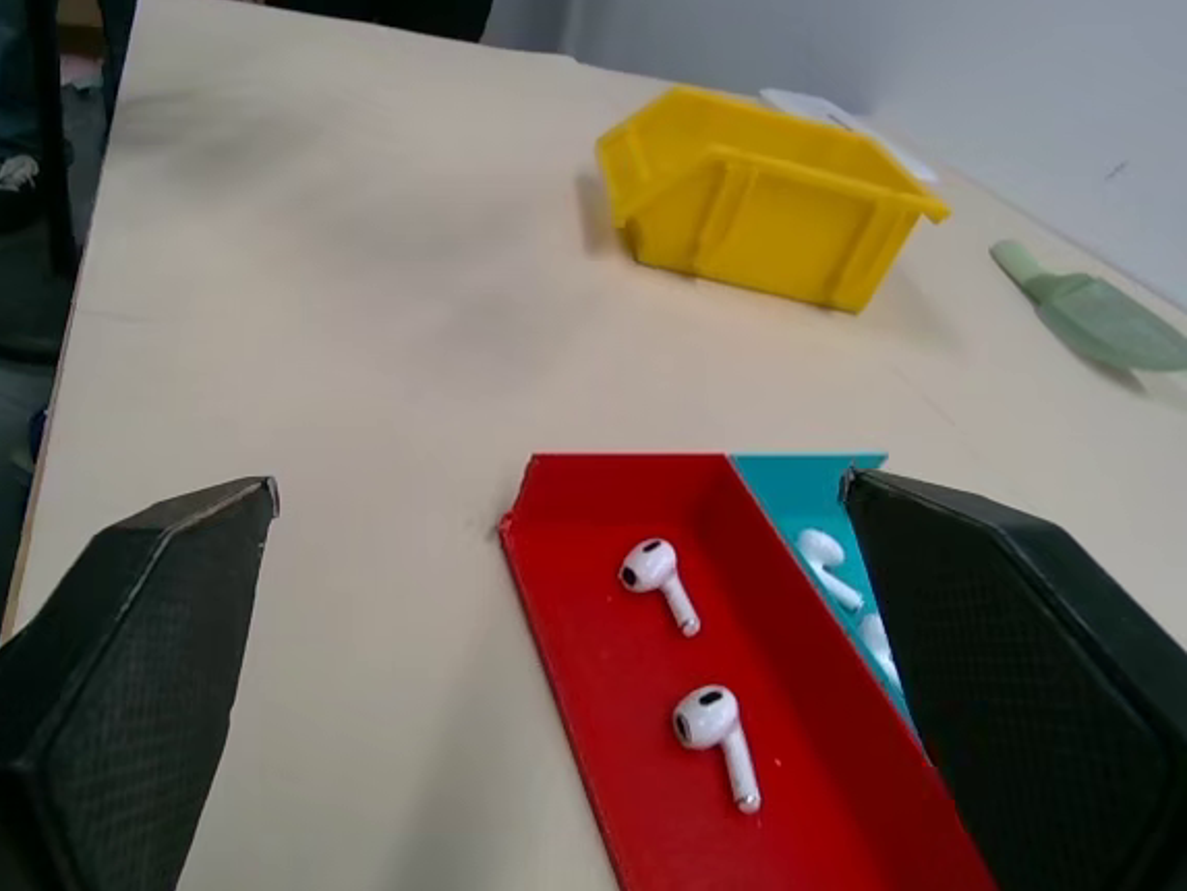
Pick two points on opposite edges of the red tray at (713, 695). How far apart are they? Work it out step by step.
True size ≈ 8.3 cm
Endpoints: (569, 745), (853, 647)
Size in the image = √((853 - 569)² + (745 - 647)²) = 300 px
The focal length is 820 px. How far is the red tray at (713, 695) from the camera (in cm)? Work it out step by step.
Depth = focal length · true size / size in the image = 820 · 8.3 / 300 = 22.7 cm
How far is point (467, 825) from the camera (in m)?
0.202
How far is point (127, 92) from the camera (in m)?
0.494
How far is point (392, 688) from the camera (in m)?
0.227
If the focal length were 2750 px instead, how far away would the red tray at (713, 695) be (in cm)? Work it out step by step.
Depth = focal length · true size / size in the image = 2750 · 8.3 / 300 = 76.1 cm
